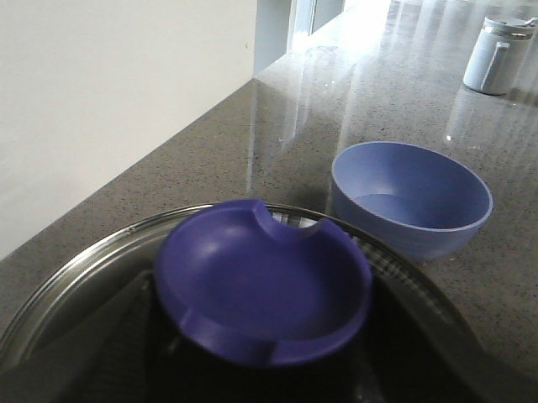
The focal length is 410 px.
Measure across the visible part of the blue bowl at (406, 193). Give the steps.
Real size ≈ 14.8 cm
Opposite edges: (339, 154), (474, 234)
Size in pixels = √((474 − 339)² + (234 − 154)²) = 157 px
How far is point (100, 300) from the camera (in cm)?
16.6
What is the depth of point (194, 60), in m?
0.552
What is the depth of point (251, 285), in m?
0.124
